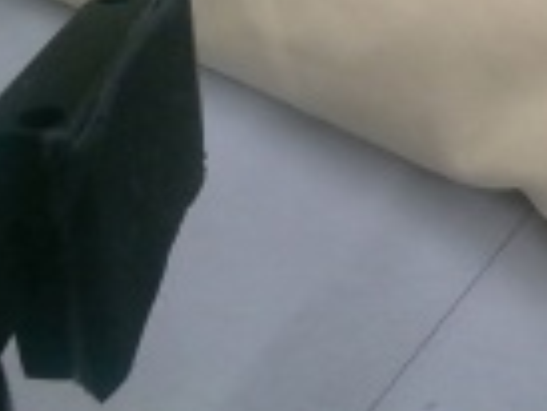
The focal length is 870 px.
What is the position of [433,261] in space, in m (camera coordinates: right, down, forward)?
(0.034, 0.011, 0.180)

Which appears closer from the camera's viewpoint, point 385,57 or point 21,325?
point 21,325

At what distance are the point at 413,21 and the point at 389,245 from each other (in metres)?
0.047

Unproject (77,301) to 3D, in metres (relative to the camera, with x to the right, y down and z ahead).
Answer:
(-0.018, 0.009, 0.085)

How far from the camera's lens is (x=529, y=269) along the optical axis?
0.181 m

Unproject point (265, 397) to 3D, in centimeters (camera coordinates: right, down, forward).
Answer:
(-0.1, 3.5, 16.6)

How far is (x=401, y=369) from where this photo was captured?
6.70 inches

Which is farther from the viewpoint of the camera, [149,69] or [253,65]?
[253,65]

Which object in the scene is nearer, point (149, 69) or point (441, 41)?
point (149, 69)

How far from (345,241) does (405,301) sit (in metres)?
0.018

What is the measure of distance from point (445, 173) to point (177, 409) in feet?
0.235

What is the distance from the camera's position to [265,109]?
195mm

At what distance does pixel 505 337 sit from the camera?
17.3 cm

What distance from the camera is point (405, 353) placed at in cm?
17.1

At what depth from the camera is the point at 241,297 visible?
0.573 ft

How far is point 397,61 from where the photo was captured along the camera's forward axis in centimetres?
17.8

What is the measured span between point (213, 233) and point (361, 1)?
0.057 meters

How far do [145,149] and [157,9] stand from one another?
0.017m

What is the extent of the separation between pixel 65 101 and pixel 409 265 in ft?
0.358

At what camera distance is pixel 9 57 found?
19.6 centimetres

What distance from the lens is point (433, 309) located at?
0.175 metres
